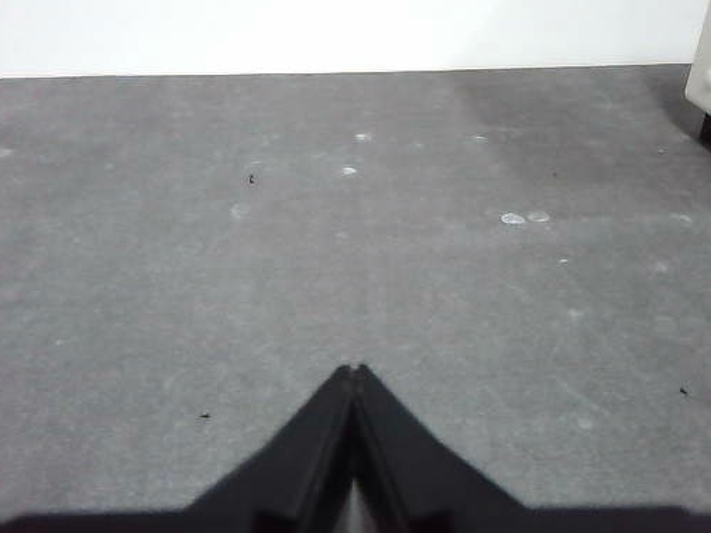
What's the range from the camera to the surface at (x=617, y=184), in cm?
about 48 cm
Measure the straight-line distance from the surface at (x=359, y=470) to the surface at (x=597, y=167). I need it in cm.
about 45 cm
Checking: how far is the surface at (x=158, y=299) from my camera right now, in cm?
about 36 cm
